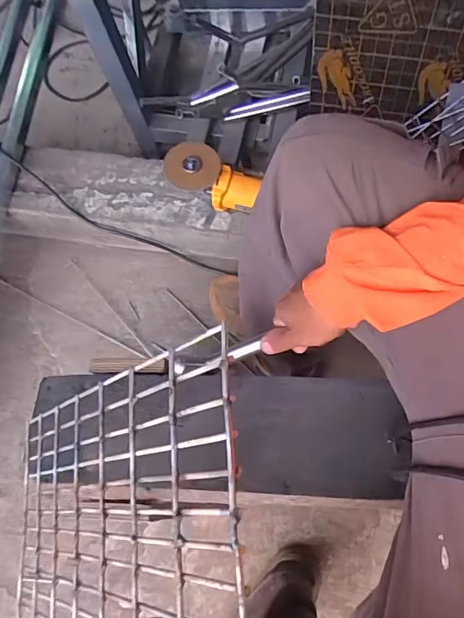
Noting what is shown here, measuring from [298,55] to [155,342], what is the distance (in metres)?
0.81

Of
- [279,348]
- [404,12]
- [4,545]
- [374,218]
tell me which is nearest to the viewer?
[374,218]

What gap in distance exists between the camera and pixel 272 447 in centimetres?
50.2

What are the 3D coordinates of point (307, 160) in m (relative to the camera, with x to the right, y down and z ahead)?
(0.073, -0.138, 0.414)

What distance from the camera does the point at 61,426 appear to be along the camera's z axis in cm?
43.9

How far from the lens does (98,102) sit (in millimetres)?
1400

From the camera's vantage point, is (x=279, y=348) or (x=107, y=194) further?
(x=107, y=194)

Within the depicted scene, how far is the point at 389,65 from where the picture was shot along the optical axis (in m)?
0.72

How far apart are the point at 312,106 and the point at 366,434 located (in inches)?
24.29

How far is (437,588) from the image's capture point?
0.30 m

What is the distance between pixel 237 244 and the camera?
84.6cm

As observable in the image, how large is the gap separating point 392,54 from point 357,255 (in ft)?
1.74

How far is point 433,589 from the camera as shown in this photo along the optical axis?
29.8cm

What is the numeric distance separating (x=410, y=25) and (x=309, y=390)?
22.81 inches

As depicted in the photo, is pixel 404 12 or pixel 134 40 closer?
pixel 404 12

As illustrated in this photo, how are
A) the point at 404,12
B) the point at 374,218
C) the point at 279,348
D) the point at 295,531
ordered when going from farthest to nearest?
the point at 295,531 > the point at 404,12 > the point at 279,348 > the point at 374,218

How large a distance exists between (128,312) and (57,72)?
3.310 ft

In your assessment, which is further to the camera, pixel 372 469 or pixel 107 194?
pixel 107 194

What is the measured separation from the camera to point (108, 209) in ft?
2.87

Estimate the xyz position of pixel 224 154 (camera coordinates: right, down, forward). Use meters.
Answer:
(-0.008, -0.407, 1.210)

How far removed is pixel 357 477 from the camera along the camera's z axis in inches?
18.80

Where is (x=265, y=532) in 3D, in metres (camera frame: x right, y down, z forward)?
(0.063, 0.375, 0.739)

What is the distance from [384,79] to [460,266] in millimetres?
565
